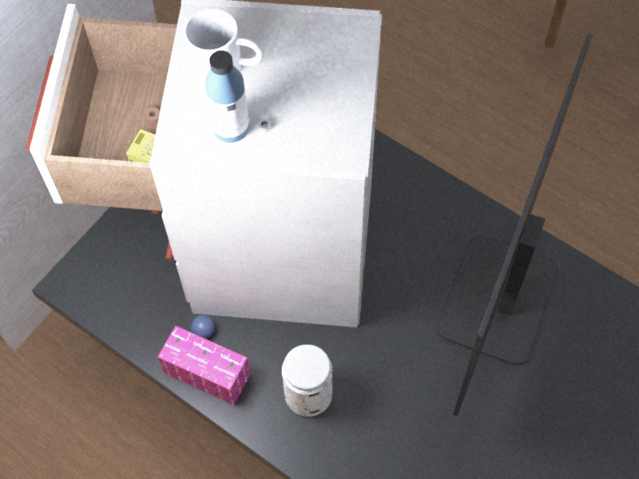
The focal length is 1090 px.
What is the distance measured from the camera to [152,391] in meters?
2.63

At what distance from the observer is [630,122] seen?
297.6cm

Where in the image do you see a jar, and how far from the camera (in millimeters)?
[307, 380], 1750 millimeters

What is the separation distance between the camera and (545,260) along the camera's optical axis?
1987 millimetres

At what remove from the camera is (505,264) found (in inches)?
59.20

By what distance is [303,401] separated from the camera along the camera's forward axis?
1.79 meters

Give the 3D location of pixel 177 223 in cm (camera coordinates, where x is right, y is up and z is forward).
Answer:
(-21.5, 2.5, 164.9)

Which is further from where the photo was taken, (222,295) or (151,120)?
(222,295)

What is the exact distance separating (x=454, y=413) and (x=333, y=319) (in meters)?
0.29

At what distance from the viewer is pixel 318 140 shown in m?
1.51

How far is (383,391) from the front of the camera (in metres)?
1.89

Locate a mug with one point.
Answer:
(214,36)

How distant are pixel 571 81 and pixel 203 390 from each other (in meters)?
0.81

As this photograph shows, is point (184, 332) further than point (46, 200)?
No

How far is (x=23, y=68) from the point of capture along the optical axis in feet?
6.86

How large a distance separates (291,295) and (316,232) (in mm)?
242

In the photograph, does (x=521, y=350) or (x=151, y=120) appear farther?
(x=521, y=350)

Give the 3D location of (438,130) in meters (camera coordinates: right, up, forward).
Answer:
(0.324, 0.298, 2.971)

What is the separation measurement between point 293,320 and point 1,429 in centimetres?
101.4
